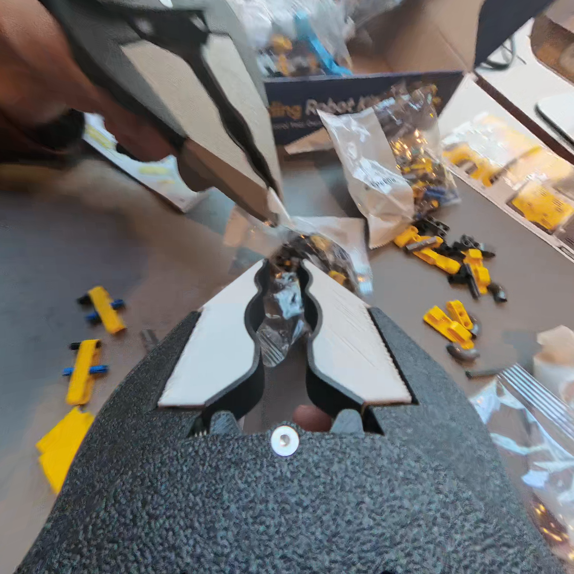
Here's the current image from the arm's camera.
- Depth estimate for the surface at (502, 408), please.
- 13.1 centimetres
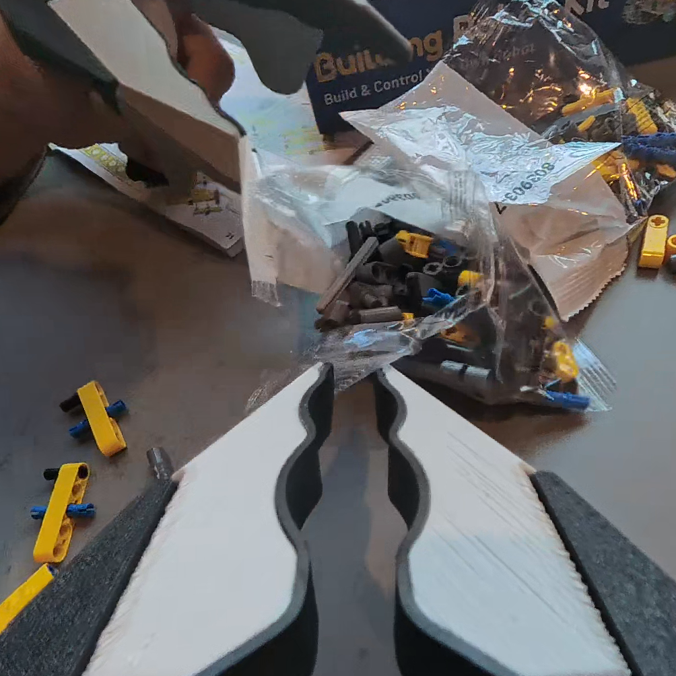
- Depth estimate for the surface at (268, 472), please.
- 9.4 centimetres
